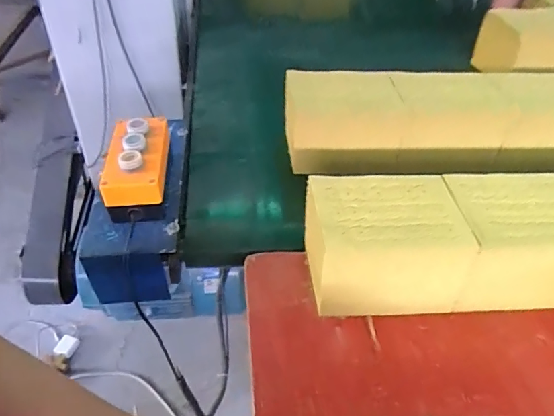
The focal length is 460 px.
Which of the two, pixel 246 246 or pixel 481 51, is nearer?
pixel 246 246

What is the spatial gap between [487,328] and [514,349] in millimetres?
33

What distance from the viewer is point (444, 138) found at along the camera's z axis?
74.2cm

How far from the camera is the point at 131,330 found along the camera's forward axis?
4.612 feet

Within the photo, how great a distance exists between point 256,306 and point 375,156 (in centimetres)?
30.8

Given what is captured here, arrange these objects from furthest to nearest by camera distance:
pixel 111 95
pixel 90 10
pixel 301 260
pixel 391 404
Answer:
pixel 111 95
pixel 90 10
pixel 301 260
pixel 391 404

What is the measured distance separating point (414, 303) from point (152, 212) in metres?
0.351

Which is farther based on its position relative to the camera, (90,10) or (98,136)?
(98,136)

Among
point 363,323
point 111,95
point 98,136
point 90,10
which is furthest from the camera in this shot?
point 98,136

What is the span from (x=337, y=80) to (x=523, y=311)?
40.9 cm

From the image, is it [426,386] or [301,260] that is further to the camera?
[301,260]

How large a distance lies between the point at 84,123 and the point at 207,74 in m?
0.417

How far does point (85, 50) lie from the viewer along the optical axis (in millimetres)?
1012

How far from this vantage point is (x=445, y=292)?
0.520 metres

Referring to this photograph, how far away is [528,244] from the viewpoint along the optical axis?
487mm

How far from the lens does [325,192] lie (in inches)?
21.00

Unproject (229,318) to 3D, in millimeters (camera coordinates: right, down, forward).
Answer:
(-131, 303, 1238)

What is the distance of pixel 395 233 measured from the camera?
488 millimetres

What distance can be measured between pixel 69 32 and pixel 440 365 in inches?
37.69

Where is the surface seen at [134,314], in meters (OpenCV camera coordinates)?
(-0.390, 0.292, 1.233)

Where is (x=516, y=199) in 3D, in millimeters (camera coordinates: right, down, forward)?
(278, -9, 541)

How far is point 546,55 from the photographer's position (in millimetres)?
967

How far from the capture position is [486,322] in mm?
545
